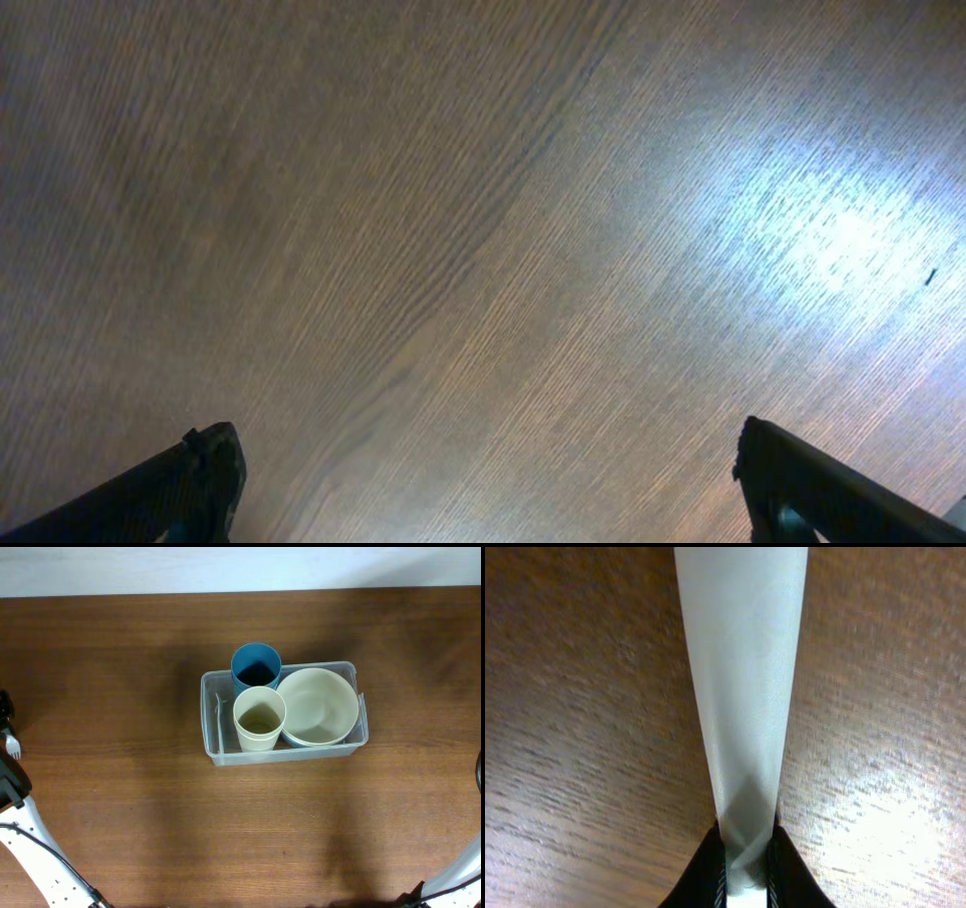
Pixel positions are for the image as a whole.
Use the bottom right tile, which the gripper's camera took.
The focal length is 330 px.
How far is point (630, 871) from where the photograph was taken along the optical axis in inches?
4.22

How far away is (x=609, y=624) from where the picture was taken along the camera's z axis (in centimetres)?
6.8

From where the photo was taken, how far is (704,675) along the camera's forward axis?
0.227 ft

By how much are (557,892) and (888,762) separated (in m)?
0.114

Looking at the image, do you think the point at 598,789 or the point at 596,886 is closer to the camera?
the point at 598,789

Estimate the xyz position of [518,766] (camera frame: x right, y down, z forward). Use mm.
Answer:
(-53, 10, 86)

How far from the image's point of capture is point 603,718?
0.258 ft

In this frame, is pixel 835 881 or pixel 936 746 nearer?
pixel 936 746

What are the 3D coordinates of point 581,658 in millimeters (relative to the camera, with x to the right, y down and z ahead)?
(-30, -15, 71)

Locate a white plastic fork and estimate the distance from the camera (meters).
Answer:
(740, 677), 0.067 meters

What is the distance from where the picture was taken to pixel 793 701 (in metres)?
0.075

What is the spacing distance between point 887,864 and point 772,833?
0.154 feet

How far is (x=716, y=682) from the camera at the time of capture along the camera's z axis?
0.069 metres

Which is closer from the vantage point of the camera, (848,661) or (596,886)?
(848,661)

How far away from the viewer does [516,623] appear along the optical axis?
2.69 inches

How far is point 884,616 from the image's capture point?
6.4 centimetres

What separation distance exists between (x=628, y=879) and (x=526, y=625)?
82 millimetres

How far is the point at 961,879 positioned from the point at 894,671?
8.7 centimetres
